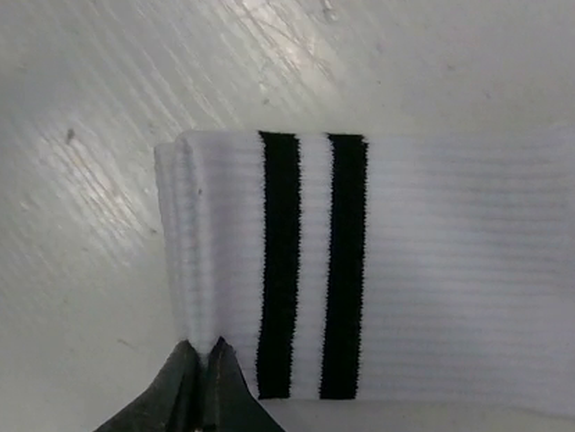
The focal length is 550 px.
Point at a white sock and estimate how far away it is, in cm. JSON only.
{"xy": [471, 270], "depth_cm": 14.6}
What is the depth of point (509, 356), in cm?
15.1
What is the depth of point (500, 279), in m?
0.147
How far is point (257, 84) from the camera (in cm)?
14.4
